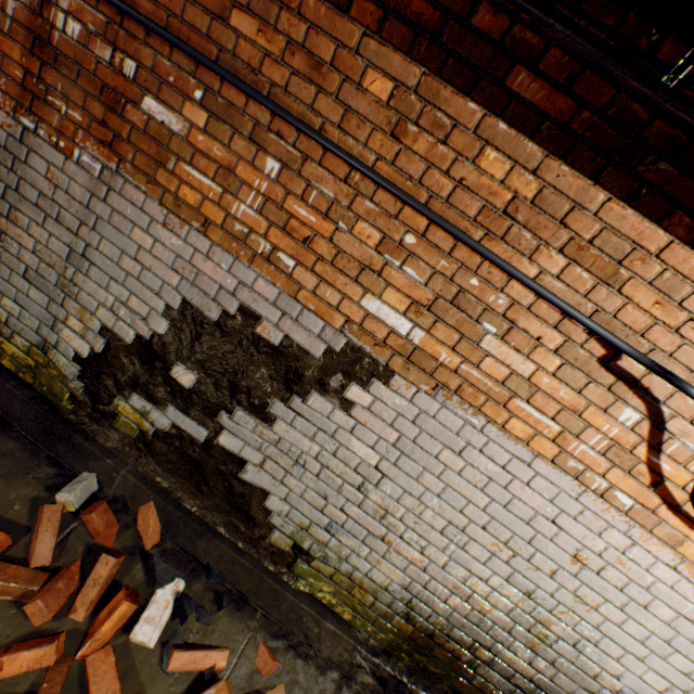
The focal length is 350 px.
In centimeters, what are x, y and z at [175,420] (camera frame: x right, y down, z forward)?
(-110, 47, 221)

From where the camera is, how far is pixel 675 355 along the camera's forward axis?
160 cm

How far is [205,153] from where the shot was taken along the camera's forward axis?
6.07 ft

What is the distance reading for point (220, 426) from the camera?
218 centimetres

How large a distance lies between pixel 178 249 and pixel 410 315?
1.38m

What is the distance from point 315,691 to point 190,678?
2.43ft

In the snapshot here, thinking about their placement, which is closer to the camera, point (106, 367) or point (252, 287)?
point (252, 287)

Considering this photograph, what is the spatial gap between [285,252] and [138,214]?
36.1 inches

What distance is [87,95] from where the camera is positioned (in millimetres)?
1907

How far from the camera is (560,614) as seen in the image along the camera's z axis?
2.03 metres

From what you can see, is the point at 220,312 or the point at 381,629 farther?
the point at 381,629

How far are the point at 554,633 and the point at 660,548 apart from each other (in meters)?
0.80

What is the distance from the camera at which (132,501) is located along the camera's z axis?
2283mm

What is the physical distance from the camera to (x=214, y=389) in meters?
2.14

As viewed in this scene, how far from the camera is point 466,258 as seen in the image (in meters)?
1.70

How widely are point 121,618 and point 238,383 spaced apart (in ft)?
4.54

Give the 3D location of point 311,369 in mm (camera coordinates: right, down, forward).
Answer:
(-203, 128, 1997)

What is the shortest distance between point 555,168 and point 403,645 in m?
2.86

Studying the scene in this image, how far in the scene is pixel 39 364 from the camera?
7.67 feet

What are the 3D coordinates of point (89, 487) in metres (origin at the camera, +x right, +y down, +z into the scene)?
(-1.65, 0.90, 2.22)

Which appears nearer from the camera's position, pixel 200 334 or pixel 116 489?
pixel 200 334
